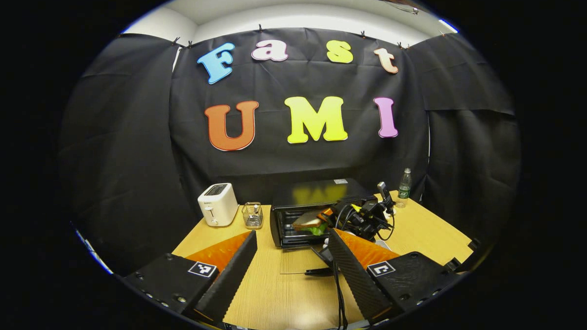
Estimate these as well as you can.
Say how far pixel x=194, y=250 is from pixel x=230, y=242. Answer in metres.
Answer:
roughly 0.473 m
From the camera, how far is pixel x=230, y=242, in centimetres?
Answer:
11.0 cm.
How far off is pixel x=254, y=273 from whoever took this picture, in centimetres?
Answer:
Roughly 32.6 cm.
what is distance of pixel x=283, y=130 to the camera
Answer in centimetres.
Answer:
Looks like 76.1 cm.
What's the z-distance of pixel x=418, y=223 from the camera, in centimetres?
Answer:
Maybe 42.8 cm.
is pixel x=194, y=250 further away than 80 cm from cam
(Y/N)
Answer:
N.
